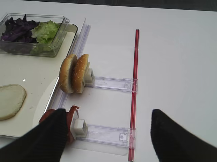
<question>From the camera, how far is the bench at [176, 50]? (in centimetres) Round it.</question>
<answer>48 centimetres</answer>
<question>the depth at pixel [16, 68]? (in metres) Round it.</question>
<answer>0.45 metres</answer>
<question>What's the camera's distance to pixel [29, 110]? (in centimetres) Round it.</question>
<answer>37 centimetres</answer>
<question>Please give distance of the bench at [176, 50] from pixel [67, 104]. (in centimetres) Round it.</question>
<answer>34 centimetres</answer>
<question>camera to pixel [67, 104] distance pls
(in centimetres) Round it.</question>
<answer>38 centimetres</answer>
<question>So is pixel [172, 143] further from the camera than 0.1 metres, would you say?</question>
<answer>No</answer>
